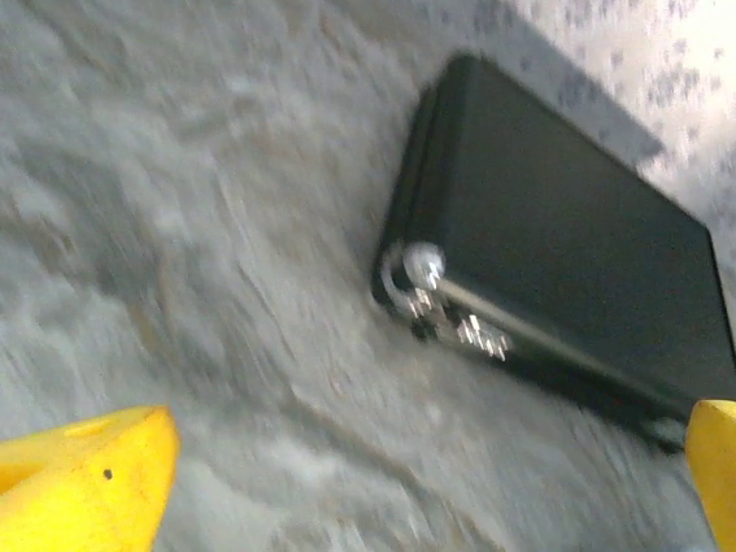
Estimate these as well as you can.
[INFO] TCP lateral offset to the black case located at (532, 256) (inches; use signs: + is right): 2.4
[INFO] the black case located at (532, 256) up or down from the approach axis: down
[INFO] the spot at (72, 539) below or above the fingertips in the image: below
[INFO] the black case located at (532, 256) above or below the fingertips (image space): above
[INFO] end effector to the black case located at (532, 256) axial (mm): 200
